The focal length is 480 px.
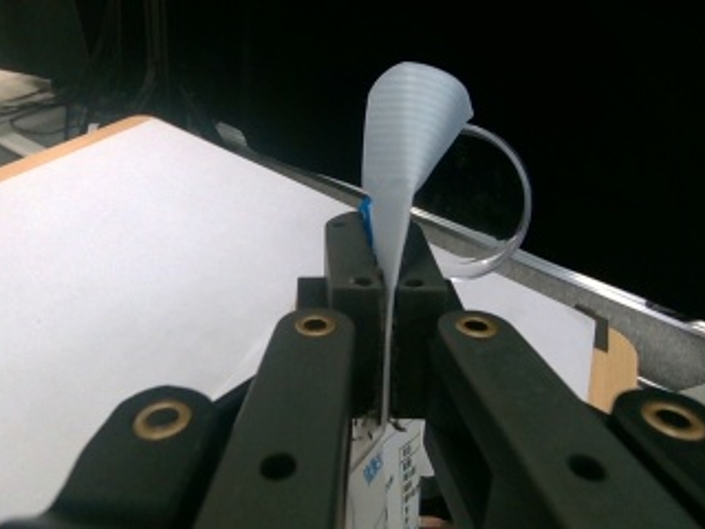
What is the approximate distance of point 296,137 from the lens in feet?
4.734

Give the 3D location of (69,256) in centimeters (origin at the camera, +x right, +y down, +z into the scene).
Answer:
(-21.5, -0.6, 35.5)

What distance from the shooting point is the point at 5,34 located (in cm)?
152.1

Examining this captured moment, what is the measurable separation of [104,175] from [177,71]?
113.8 cm

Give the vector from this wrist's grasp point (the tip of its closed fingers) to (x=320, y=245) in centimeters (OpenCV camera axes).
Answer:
(-3.0, -1.2, 32.2)

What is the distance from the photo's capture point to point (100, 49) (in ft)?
4.966

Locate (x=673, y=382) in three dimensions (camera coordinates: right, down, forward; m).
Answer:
(0.885, 0.326, 1.340)

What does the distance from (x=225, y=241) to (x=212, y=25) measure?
3.877 feet

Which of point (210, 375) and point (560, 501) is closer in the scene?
point (560, 501)

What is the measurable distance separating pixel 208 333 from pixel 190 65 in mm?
1330

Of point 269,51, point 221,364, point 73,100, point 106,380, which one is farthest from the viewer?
point 73,100

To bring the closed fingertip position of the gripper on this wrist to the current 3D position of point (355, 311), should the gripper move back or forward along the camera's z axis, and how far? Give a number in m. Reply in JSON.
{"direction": "back", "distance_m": 0.022}

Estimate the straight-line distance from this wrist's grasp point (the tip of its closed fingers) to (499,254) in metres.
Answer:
0.145

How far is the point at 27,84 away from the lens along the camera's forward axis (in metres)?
1.825

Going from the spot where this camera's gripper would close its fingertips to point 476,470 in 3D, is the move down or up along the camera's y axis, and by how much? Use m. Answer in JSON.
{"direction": "down", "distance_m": 0.035}

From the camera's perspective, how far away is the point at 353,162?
4.612 feet

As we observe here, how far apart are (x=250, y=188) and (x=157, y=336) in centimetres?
20.0

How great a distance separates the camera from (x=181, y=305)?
344 mm

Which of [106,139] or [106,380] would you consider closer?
[106,380]

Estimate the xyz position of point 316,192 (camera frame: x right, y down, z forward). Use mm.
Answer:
(-38, -73, 490)

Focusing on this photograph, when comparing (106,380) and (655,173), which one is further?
(655,173)

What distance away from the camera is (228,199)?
1.480ft

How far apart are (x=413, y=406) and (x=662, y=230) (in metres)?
1.306

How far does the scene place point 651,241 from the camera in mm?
1193

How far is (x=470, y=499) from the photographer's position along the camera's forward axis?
0.070 meters

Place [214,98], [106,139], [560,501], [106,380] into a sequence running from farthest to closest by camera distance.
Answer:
[214,98] > [106,139] > [106,380] > [560,501]

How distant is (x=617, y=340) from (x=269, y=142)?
1.246 metres
